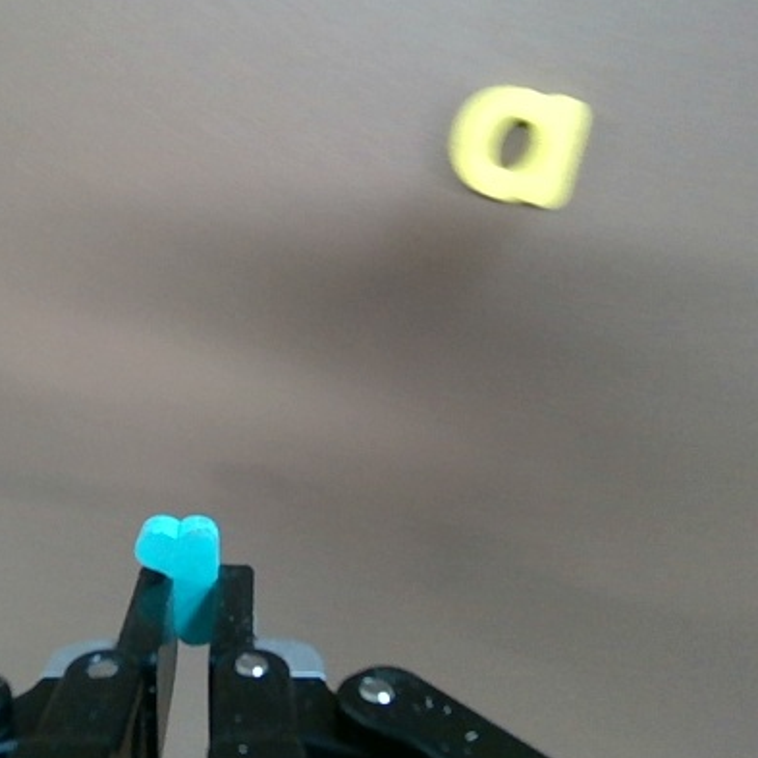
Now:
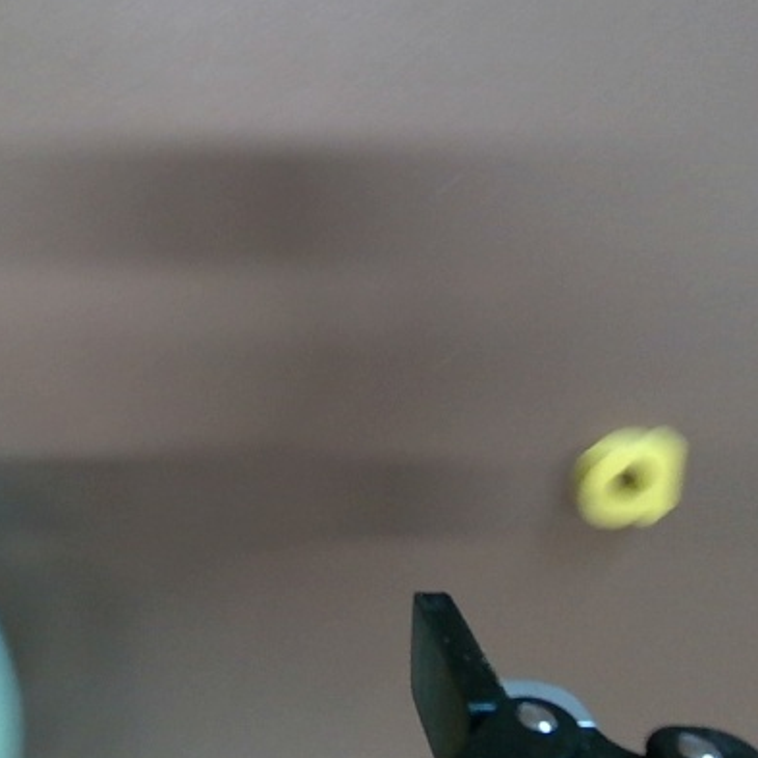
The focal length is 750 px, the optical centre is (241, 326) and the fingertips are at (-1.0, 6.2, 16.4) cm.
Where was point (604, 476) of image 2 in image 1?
[487, 135]
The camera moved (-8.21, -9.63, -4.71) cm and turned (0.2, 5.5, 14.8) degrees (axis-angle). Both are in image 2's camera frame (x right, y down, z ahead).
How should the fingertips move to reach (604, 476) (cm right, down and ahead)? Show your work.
Same point in image 1: (487, 135)
Lens distortion: small
With the camera's turn undone = (487, 135) rotated by (-0.2, -5.5, -14.8) degrees = (355, 96)
Parallax in y = 96 - 476 = -380 px
Pixels from centre = 96 - 326 = -230 px
Depth = (focal length · move down - pixels from centre · move ahead) / parallax = (750 · (-9.63) - (-230) · (-4.71)) / (-380) = (-7222.5 - 1083.3) / (-380) = -8305.8 / (-380) = 21.9 cm
Right of the camera ≈ 10.7 cm
Down from the camera ≈ 4.4 cm
Offset = (right, down, depth) - fingertips = (10.7, 4.4, 21.9) - (-1.0, 6.2, 16.4) = (11.7, -1.8, 5.5) cm
Would closing now pinch that exact spot? no
